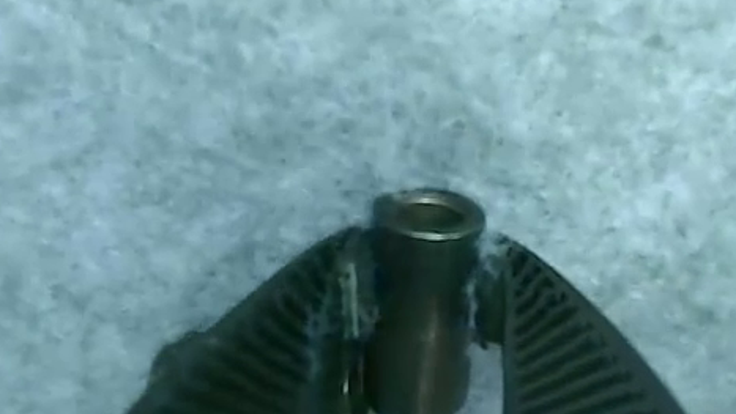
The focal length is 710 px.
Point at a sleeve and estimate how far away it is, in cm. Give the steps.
Pixel: (424, 312)
Edge pixels: (376, 304), (472, 308)
Size in the image = sqrt((472 - 376)^2 + (308 - 304)^2) = 96 px
True size: about 1.5 cm
Distance = focal length * true size / size in the image = 710 * 1.5 / 96 = 11.1 cm
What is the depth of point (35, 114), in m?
0.119
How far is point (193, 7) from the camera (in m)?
0.112
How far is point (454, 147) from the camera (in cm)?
11.6
